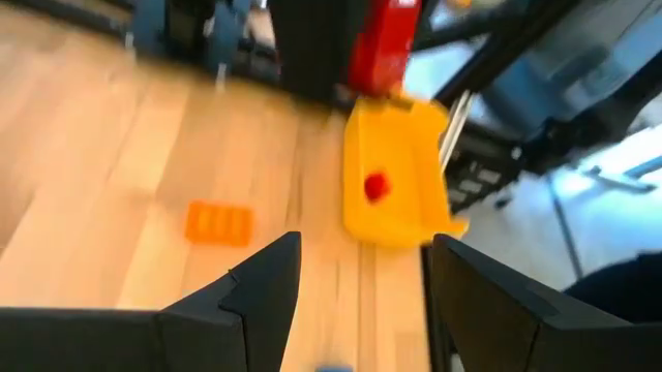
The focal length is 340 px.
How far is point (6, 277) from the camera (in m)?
0.269
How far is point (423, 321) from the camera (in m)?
0.406
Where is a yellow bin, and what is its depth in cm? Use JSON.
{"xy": [394, 130], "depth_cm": 53.0}
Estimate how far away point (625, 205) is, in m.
2.166
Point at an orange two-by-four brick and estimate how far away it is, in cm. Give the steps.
Location: (219, 223)
Edges: (188, 221), (251, 229)
Size in pixels = √((251 − 188)² + (229 − 221)²) = 64 px
True size ≈ 6.3 cm
Distance = focal length × true size ÷ size in pixels = 340 × 6.3 ÷ 64 = 33.5 cm
